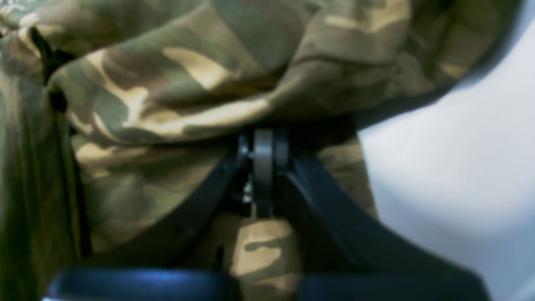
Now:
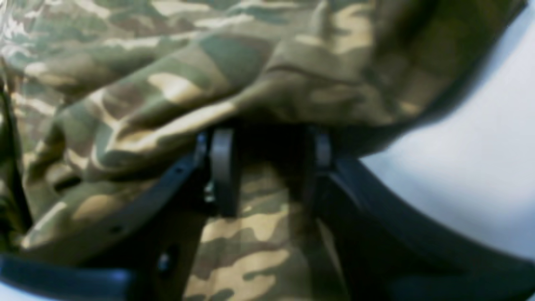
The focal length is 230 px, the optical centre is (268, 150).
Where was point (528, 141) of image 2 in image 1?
out of view
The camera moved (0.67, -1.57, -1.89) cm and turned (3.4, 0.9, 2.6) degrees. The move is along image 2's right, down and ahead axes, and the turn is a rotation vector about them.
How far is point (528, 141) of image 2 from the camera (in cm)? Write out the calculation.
In image 1: out of view, so can't triangulate
Estimated depth ≈ 11.4 cm
